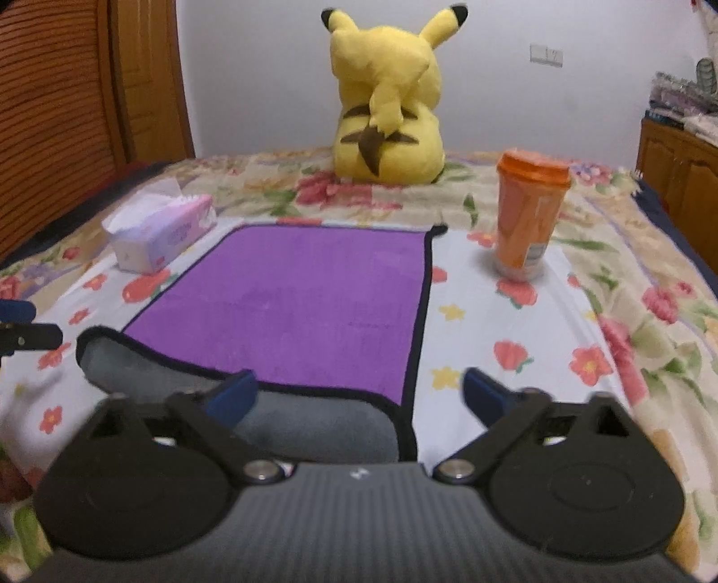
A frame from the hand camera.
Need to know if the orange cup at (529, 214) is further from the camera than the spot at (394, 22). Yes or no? No
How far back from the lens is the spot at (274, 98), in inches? 58.1
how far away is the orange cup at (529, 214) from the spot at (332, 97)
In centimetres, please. 148.5
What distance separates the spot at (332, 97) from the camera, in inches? 56.3
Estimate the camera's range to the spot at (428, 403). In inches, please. 8.6
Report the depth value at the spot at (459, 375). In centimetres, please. 23.9
